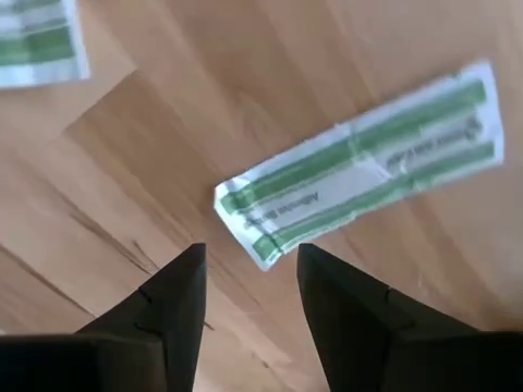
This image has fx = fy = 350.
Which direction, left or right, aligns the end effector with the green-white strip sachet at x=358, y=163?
right
